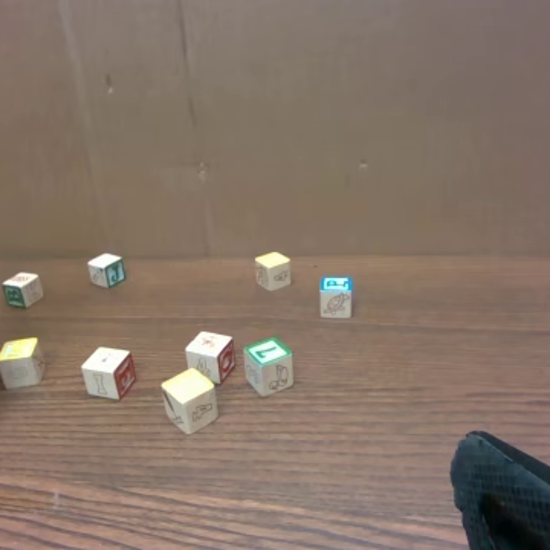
To set a cup at the far right of the pair in the image, next to which object should it go, the blue-faced cube @ (335,284) or the plain wooden cube @ (188,388)? the blue-faced cube
If the plain wooden cube @ (188,388) started tipping sideways toward the blue-faced cube @ (335,284), which side of the plain wooden cube @ (188,388), right or left as the camera sees it, would need a brace? right
